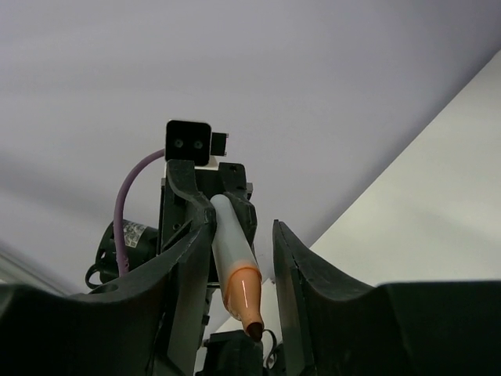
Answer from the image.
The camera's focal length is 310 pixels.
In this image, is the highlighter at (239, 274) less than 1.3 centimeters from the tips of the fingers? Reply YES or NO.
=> NO.
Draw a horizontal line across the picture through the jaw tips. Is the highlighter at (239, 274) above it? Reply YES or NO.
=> NO.
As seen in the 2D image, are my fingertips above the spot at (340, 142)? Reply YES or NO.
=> NO.
